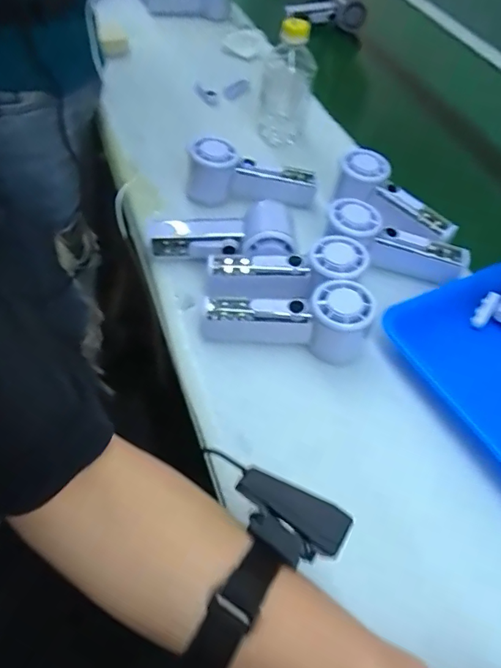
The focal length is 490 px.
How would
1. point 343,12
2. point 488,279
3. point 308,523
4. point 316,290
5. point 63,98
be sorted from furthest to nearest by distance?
point 343,12, point 63,98, point 488,279, point 316,290, point 308,523

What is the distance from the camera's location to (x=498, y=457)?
386mm

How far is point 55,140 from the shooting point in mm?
600

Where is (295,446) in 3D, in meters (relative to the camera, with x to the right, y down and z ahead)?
(0.038, 0.094, 0.408)

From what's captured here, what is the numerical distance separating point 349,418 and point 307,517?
5.89 inches

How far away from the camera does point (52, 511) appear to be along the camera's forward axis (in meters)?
0.297

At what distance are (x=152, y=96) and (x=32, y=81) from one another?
25.1 cm

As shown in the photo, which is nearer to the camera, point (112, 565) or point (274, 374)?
point (112, 565)

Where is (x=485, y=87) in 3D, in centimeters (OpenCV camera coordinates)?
(46.2, -48.6, 95.7)

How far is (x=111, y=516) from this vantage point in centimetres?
30.1

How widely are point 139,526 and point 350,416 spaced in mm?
203

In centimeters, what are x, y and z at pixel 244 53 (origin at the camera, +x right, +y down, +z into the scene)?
(-1.0, -49.5, 85.9)

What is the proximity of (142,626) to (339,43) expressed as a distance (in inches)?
41.53

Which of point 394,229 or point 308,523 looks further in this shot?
point 394,229

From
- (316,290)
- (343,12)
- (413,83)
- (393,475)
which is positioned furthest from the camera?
(343,12)

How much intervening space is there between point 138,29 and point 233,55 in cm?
19.0

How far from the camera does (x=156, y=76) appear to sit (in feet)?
2.593

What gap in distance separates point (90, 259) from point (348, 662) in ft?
2.242

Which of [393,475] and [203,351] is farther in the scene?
[203,351]

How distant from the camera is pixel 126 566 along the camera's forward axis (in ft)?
0.967

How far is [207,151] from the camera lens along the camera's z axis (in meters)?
0.549

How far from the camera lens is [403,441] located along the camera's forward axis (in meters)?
0.410

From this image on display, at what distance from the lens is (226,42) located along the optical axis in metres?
0.875
